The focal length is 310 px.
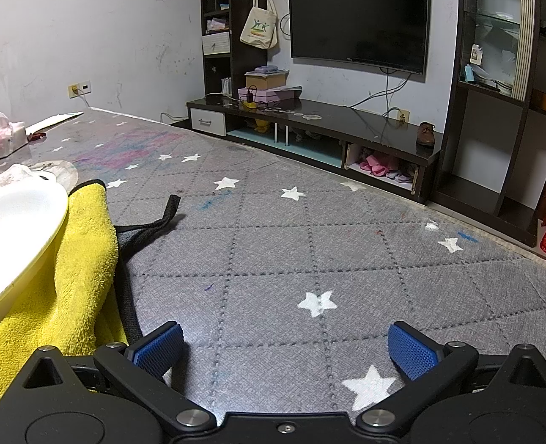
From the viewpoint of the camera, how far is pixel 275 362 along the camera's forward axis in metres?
0.140

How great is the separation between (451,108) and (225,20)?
188.9cm

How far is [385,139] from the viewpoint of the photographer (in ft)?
5.175

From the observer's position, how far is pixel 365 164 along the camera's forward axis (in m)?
1.687

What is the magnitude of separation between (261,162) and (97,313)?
244mm

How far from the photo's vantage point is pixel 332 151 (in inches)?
74.59

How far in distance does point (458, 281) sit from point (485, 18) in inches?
64.52

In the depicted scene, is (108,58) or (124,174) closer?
(124,174)

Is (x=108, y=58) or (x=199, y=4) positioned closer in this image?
(x=108, y=58)

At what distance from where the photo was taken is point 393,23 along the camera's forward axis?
1604 mm

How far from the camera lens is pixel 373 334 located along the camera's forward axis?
151 millimetres

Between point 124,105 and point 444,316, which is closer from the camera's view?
point 444,316

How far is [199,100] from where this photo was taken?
100.69 inches

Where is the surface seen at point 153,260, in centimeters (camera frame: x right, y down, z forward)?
(-8.3, 2.5, 20.7)

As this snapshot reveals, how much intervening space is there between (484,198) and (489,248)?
161.3cm

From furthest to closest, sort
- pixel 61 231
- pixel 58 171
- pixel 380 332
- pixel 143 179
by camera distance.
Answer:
pixel 58 171 → pixel 143 179 → pixel 61 231 → pixel 380 332

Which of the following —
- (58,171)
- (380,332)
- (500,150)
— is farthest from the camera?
(500,150)

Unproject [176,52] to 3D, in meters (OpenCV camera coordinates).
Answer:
(-0.797, -1.398, 2.240)

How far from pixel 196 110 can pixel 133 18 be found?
3.156ft

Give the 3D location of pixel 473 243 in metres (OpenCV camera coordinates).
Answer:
(0.159, 0.014, 0.214)

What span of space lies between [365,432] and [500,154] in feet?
6.378

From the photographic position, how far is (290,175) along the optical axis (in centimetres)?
31.4

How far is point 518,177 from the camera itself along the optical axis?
1437 millimetres
